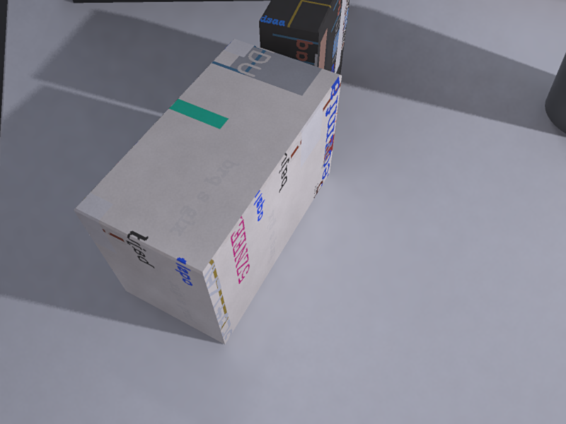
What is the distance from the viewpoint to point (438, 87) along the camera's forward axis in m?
0.335

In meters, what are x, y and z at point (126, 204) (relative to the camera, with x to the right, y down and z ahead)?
(-0.061, -0.003, 0.188)

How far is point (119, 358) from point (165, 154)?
10.3cm

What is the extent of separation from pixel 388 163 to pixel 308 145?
89 mm

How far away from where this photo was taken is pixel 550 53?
0.356 metres

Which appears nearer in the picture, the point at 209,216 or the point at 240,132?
the point at 209,216

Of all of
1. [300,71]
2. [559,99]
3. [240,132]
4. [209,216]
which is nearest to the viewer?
[209,216]

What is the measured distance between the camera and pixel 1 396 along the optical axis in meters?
0.221

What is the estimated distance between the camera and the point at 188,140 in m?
0.206

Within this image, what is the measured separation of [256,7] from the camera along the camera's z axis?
0.389 metres

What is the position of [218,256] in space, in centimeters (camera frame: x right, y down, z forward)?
(-2.4, 1.7, 17.7)

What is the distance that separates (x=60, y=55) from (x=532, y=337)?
1.178 feet

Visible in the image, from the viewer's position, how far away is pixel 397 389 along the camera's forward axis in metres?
0.222

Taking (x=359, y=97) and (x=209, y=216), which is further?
(x=359, y=97)

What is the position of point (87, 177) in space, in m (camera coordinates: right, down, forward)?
(-0.119, -0.021, 0.292)

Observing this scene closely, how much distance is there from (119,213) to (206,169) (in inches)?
1.52

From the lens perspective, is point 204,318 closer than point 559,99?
Yes

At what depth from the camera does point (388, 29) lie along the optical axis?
0.373 m

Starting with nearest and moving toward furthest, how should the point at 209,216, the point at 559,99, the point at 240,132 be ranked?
1. the point at 209,216
2. the point at 240,132
3. the point at 559,99

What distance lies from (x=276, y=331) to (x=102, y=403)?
86 mm

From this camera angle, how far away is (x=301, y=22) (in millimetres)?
234

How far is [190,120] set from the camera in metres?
0.213

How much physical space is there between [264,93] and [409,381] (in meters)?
0.150
